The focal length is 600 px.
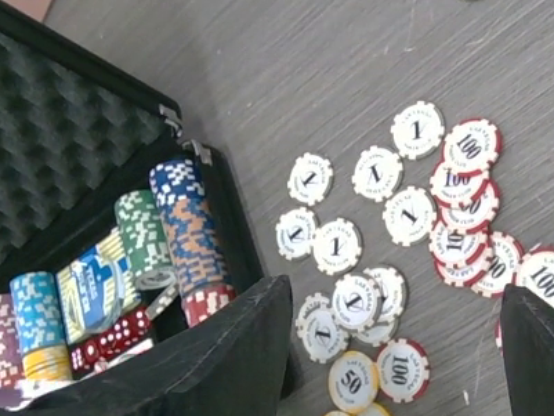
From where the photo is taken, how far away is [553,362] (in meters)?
0.09

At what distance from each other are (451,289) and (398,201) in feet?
0.23

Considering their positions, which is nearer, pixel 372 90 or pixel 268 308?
pixel 268 308

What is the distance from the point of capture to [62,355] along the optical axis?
0.54 metres

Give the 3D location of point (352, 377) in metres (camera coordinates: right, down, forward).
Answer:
(0.050, 0.112, 0.389)

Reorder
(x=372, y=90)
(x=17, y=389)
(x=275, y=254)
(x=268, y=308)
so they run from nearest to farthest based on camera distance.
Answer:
(x=268, y=308) < (x=372, y=90) < (x=275, y=254) < (x=17, y=389)

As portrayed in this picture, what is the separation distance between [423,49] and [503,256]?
0.15m

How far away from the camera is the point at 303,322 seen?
0.42 meters

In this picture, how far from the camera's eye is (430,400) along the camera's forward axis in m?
0.36

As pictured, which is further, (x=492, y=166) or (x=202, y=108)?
(x=202, y=108)

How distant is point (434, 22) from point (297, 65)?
0.12 meters

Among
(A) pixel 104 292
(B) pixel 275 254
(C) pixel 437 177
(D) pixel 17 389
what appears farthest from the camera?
(D) pixel 17 389

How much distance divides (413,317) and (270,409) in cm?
25.8

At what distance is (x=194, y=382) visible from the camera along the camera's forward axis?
3.47 inches

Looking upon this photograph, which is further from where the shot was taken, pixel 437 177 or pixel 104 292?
pixel 104 292

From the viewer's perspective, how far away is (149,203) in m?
0.49

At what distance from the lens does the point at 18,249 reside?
58.3cm

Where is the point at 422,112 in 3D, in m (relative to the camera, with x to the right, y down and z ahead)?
(0.097, -0.064, 0.390)

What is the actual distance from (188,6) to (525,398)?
0.51m

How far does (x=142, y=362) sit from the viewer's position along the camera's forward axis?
0.10 m

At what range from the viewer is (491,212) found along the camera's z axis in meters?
0.34

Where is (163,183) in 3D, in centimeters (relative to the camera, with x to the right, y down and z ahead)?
(-8.0, -1.8, 46.9)

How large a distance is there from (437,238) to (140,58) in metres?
0.35
